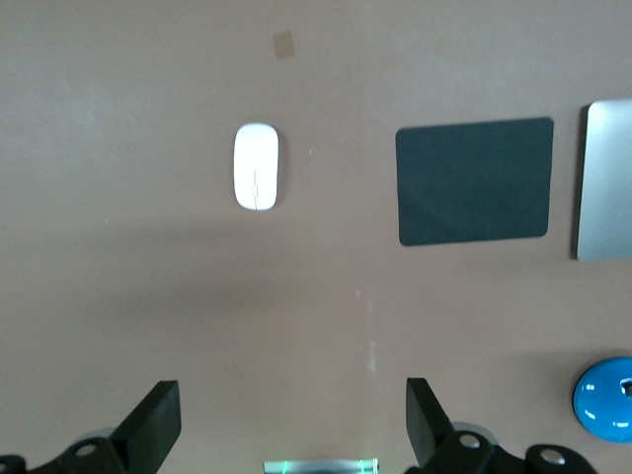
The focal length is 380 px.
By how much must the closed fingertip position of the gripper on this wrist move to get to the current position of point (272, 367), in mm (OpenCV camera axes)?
(-64, 137, 436)

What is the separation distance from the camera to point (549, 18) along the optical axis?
1.518 feet

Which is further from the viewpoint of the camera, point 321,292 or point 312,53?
point 321,292

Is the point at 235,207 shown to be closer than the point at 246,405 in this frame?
Yes

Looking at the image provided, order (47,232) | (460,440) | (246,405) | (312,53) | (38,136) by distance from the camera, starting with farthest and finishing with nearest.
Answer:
(246,405) → (47,232) → (38,136) → (312,53) → (460,440)

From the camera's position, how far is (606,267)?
1.782 feet

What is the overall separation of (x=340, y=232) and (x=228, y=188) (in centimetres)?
16.7

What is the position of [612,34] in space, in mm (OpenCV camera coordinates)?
(359, -253, 466)

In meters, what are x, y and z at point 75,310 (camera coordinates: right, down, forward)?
(-0.374, 0.106, 0.583)

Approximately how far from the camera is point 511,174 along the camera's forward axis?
0.51 metres

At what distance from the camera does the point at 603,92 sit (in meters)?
0.48

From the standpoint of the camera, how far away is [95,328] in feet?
1.94

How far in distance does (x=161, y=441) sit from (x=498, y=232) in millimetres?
512

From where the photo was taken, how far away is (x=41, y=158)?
0.52 meters

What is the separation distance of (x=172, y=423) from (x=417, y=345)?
1.618 feet

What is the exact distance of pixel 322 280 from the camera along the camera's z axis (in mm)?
560

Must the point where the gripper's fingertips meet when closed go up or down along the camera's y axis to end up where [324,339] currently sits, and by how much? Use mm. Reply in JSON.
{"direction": "down", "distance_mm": 87}

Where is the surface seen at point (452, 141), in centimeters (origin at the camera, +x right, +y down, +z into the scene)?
(17.7, -13.2, 50.4)

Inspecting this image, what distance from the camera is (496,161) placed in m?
0.51

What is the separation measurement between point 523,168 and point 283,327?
406 mm

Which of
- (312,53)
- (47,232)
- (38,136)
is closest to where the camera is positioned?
(312,53)

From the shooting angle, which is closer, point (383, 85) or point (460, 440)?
point (460, 440)

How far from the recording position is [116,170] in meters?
0.53

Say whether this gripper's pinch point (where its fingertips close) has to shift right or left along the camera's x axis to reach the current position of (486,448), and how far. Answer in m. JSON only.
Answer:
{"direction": "right", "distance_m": 0.054}

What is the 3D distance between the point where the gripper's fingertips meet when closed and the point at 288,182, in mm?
388

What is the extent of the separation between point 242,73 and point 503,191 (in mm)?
380

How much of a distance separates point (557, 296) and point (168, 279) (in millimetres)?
574
